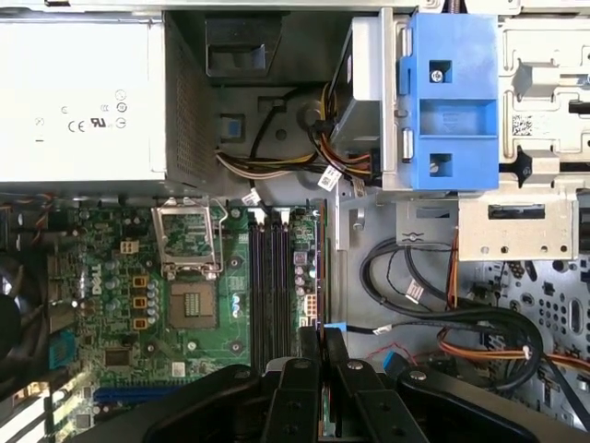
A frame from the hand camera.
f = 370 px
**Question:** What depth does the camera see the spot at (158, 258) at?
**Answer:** 31.7 cm.

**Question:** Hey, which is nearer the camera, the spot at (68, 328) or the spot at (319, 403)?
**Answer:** The spot at (319, 403).

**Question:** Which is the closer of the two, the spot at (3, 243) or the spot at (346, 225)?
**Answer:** The spot at (3, 243).

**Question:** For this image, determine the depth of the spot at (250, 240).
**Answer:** 31.5 cm.

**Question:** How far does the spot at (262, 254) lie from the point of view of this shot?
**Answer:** 31.4 cm.

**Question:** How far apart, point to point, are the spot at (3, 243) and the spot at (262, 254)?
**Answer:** 18.7 cm.

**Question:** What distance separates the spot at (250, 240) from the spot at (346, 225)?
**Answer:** 8.6 cm.

